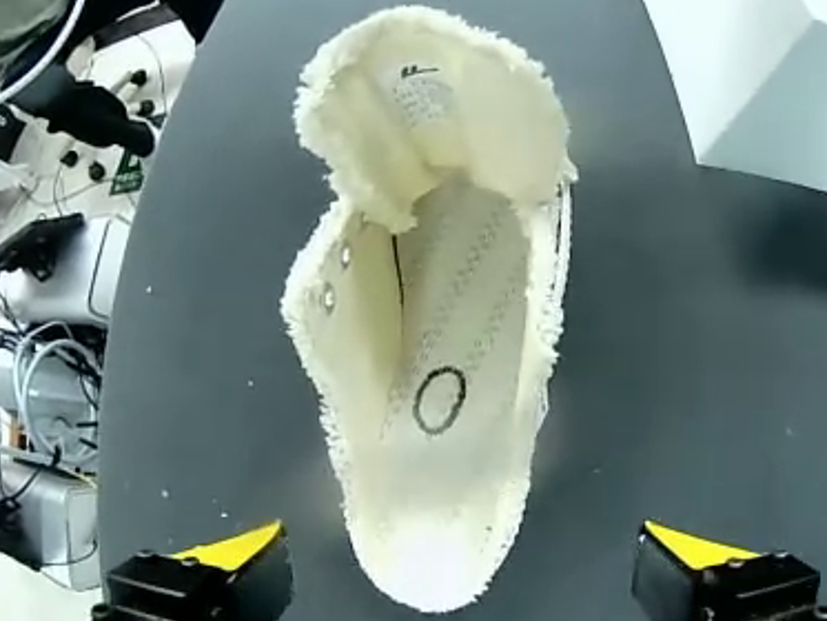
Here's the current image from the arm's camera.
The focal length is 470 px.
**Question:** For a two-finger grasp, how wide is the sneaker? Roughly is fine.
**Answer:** 8 centimeters

